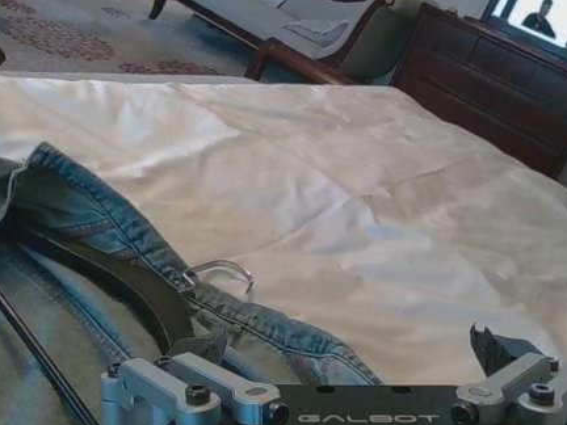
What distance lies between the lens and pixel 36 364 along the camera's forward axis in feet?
1.33

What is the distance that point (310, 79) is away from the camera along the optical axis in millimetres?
1872

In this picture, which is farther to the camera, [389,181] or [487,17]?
[487,17]

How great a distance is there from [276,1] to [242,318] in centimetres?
397.7

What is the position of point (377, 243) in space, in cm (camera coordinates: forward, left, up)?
(72.3, -13.4, -4.4)

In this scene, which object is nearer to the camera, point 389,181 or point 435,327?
point 435,327

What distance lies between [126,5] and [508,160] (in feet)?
11.34

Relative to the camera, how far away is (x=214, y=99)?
3.285 ft

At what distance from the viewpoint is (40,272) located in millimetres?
487

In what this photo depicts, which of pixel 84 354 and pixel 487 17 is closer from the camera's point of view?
pixel 84 354

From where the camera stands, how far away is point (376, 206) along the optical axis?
79.9 cm

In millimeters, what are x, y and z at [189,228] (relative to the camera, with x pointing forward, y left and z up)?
(635, 113, -20)

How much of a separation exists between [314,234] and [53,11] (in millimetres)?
3163

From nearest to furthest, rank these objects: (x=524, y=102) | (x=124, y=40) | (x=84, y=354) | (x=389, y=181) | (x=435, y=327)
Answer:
(x=84, y=354) → (x=435, y=327) → (x=389, y=181) → (x=524, y=102) → (x=124, y=40)

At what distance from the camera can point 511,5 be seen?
3.06 metres

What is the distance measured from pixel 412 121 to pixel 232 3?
245.6cm

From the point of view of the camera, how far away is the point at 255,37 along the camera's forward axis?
3.38 metres

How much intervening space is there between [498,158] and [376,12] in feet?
5.86

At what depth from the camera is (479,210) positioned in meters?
1.00

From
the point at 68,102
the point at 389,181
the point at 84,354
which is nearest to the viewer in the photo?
the point at 84,354

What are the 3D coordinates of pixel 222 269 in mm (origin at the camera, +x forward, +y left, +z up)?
(567, 66, -62)

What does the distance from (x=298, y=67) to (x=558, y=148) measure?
5.412ft

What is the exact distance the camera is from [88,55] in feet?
9.25
